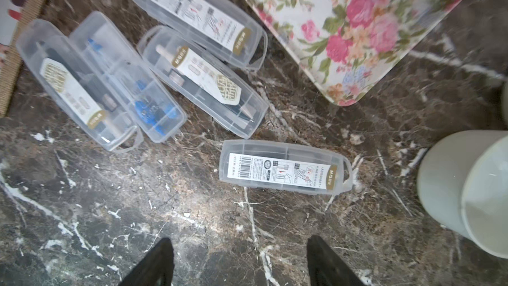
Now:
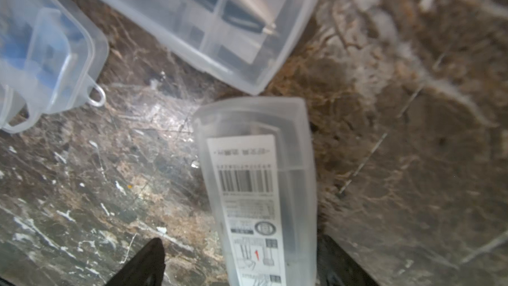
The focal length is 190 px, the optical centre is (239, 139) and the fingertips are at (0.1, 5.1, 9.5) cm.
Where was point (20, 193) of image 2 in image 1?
[82, 199]
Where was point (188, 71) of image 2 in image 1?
[219, 130]
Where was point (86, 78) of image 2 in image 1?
[177, 130]
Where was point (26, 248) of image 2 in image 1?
[50, 256]
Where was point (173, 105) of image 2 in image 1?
[210, 143]
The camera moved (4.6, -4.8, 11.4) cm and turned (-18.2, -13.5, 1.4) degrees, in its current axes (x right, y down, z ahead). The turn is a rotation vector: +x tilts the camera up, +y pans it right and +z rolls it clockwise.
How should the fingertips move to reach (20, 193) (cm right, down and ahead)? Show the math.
Same point in image 1: (82, 199)
Lens distortion: small
With the camera's turn undone = (82, 199) rotated by (18.2, 13.5, -1.4) degrees = (151, 135)
Shift in x = 151 − 20 = 131 px
Pixels from centre = 151 − 239 = -88 px
Depth = (focal length × move right − pixels from centre × move ahead) ÷ shift = (190 × 4.6 − (-88) × 11.4) ÷ 131 = (874 − (-1003.2)) ÷ 131 = 1877.2 ÷ 131 = 14.3 cm
Right of the camera ≈ -16.6 cm
Down from the camera ≈ 3.8 cm
From the fingertips = (right, down, depth) − fingertips = (-16.6, 3.8, 14.3) − (0.1, 5.1, 9.5) = (-16.7, -1.3, 4.8) cm
Between the fingers? no
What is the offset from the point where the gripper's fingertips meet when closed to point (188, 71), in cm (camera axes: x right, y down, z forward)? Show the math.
Same point in image 1: (219, 130)
Lens distortion: small
With the camera's turn undone = (219, 130) rotated by (18.2, 13.5, -1.4) degrees = (264, 66)
Shift in x = 264 − 188 = 76 px
Pixels from centre = 264 − 239 = 25 px
Depth = (focal length × move right − pixels from centre × move ahead) ÷ shift = (190 × 4.6 − 25 × 11.4) ÷ 76 = (874 − 285) ÷ 76 = 589 ÷ 76 = 7.8 cm
Right of the camera ≈ -2.1 cm
Down from the camera ≈ -2.6 cm
From the fingertips = (right, down, depth) − fingertips = (-2.1, -2.6, 7.8) − (0.1, 5.1, 9.5) = (-2.2, -7.7, -1.7) cm
Between the fingers? no
